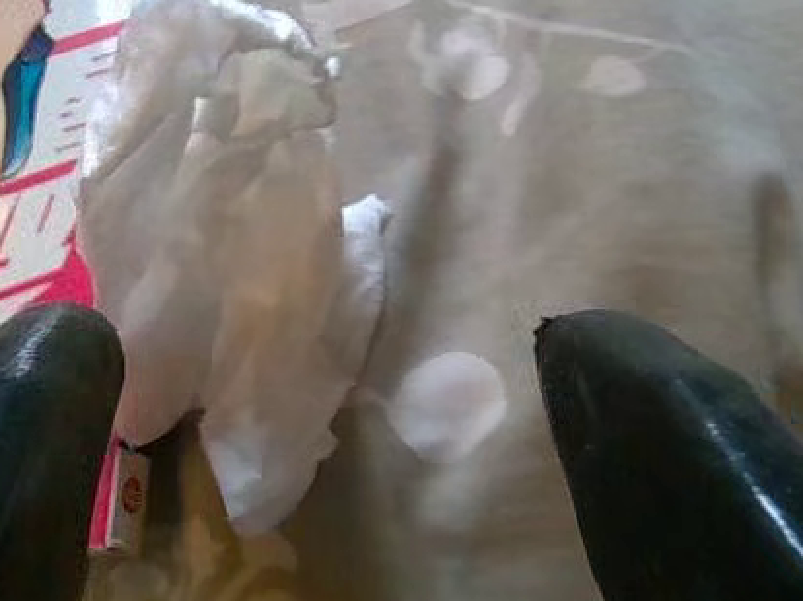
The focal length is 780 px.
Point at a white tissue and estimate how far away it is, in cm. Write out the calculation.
Pixel: (240, 284)
Opposite edges: (220, 492), (242, 2)
Apparent size = √((242 − 220)² + (492 − 2)²) = 490 px
Real size ≈ 7.4 cm
Distance from the camera = focal length × real size ÷ apparent size = 780 × 7.4 ÷ 490 = 11.8 cm
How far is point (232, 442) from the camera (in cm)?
12.6
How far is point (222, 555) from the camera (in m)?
0.135
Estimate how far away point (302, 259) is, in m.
0.121
